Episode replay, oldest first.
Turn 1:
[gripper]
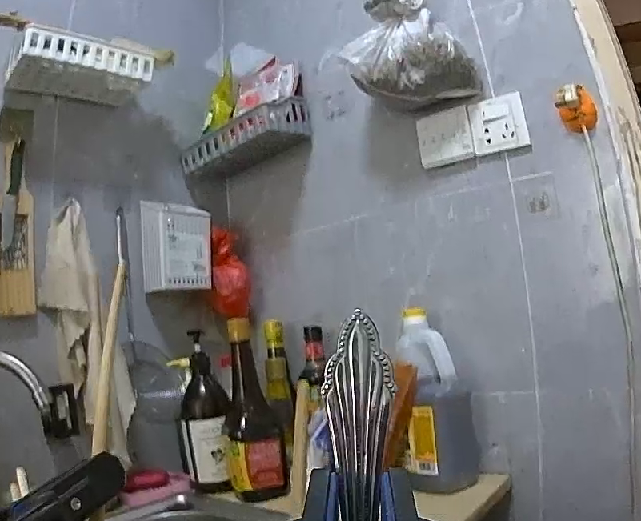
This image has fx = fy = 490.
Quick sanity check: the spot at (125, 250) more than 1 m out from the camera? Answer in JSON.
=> {"result": false}
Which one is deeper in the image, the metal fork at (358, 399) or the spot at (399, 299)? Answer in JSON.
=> {"result": "spot at (399, 299)"}
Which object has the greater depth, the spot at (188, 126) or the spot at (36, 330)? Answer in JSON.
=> {"result": "spot at (188, 126)"}
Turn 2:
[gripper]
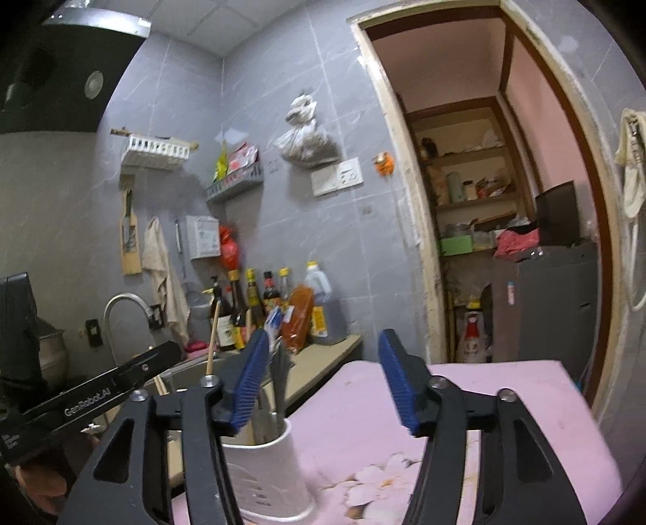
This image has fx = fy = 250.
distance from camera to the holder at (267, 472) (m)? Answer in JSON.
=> {"result_m": 0.145}
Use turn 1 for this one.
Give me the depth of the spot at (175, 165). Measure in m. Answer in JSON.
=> {"result_m": 0.953}
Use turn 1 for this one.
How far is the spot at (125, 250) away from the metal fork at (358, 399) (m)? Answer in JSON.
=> {"result_m": 0.797}
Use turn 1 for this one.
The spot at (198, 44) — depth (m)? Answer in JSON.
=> {"result_m": 1.050}
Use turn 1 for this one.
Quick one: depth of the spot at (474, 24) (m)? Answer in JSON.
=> {"result_m": 0.705}
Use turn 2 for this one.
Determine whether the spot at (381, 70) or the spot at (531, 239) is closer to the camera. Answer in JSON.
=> {"result": "spot at (381, 70)"}
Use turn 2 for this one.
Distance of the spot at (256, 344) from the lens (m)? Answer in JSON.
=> {"result_m": 0.108}
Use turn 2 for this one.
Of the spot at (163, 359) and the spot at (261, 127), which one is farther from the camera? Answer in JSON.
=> {"result": "spot at (261, 127)"}
